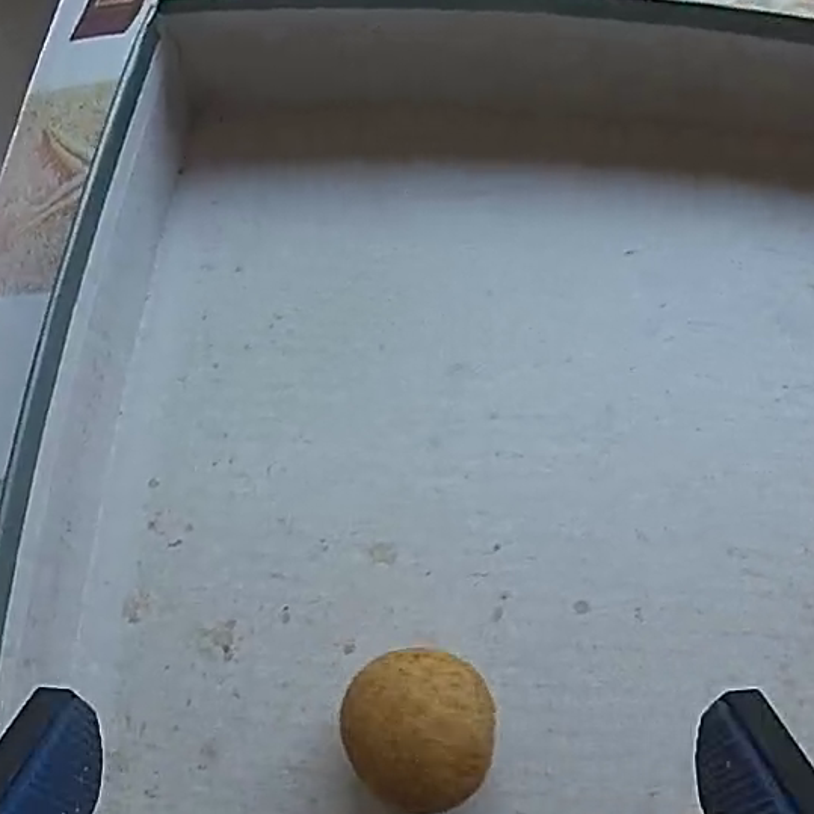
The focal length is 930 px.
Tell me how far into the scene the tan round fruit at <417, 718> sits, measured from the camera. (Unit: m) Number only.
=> 0.140
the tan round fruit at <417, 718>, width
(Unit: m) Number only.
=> 0.024
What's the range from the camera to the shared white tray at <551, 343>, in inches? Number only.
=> 7.2
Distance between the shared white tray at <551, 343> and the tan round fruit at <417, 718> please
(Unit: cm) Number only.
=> 8.1
